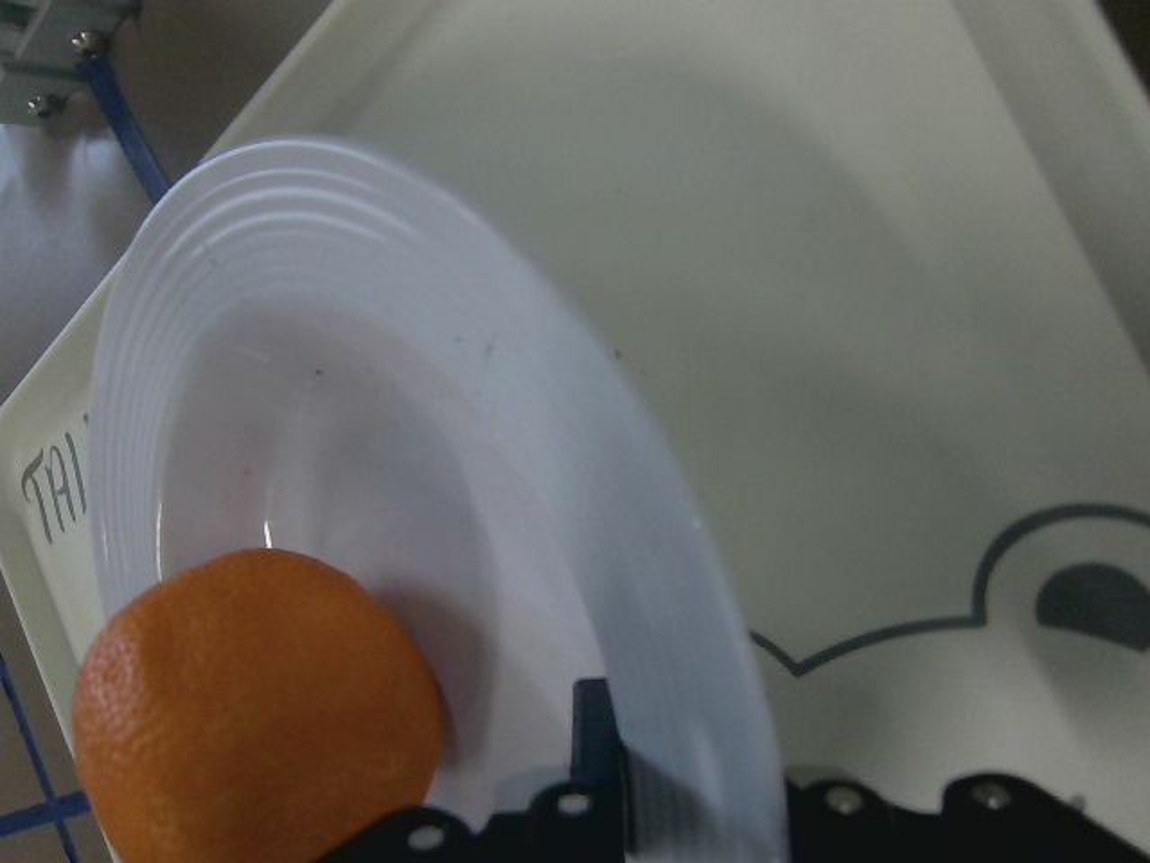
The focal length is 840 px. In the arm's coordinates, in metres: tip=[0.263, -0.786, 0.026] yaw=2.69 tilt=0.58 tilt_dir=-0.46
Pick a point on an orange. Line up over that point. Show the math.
Orange: at (257, 718)
Where the gripper would land: (688, 693)
Offset right in the picture: about -0.052 m
Offset up in the picture: about 0.009 m (measured parallel to the ground, though from here the point appears below the landing spot)
Picture right, in the arm's axes = (cos(yaw), sin(yaw)) = (cos(2.69), sin(2.69)) = (-0.900, 0.436)
Picture up, in the arm's axes = (-sin(yaw), cos(yaw)) = (-0.436, -0.900)
Move = offset right * picture right + offset up * picture up = -0.052 * (-0.900, 0.436) + 0.009 * (-0.436, -0.900) = (0.043, -0.031) m
Target = tip + move = (0.263, -0.786) + (0.043, -0.031) = (0.306, -0.817) m
Distance to move = sqrt(0.043^2 + (-0.031)^2) = 0.053 m
Lined up before the move (within 0.02 m)? 0.053 >= 0.02, so no
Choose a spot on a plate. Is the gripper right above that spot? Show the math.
Plate: at (336, 376)
Where the gripper would land: (688, 693)
Offset right in the picture: about -0.059 m
Offset up in the picture: about 0.068 m
Picture right, in the arm's axes = (cos(yaw), sin(yaw)) = (cos(2.69), sin(2.69)) = (-0.900, 0.436)
Picture up, in the arm's axes = (-sin(yaw), cos(yaw)) = (-0.436, -0.900)
Move = offset right * picture right + offset up * picture up = -0.059 * (-0.900, 0.436) + 0.068 * (-0.436, -0.900) = (0.023, -0.087) m
Target = tip + move = (0.263, -0.786) + (0.023, -0.087) = (0.286, -0.873) m
Distance to move = sqrt(0.023^2 + (-0.087)^2) = 0.090 m
Lined up (within 0.02 m)? 0.090 >= 0.02, so no
